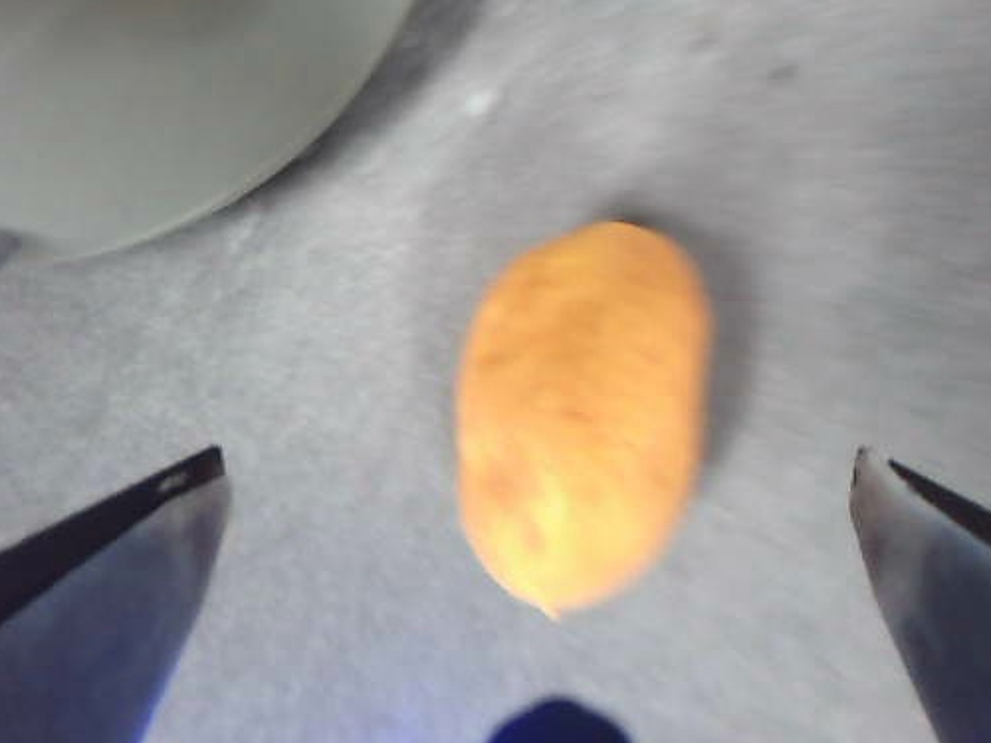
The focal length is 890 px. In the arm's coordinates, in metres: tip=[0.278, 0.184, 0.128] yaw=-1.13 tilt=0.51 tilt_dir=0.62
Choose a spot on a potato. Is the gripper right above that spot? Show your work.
Potato: at (583, 413)
Going straight down, the gripper lands at: (571, 454)
Gap right in the image ≈ 0.002 m
Gap up in the image ≈ 0.009 m
Image right, in the arm's axes = (cos(yaw), sin(yaw)) = (cos(-1.13), sin(-1.13)) = (0.427, -0.904)
Image up, in the arm's axes = (-sin(yaw), cos(yaw)) = (0.904, 0.427)
Move = gap right × image right + gap up × image up = 0.002 × (0.427, -0.904) + 0.009 × (0.904, 0.427) = (0.009, 0.002) m
Target = tip + move = (0.278, 0.184) + (0.009, 0.002) = (0.287, 0.186) m
Length of the move = √(0.009² + 0.002²) = 0.009 m
Lined up (within 0.02 m)? 0.009 < 0.02, so yes
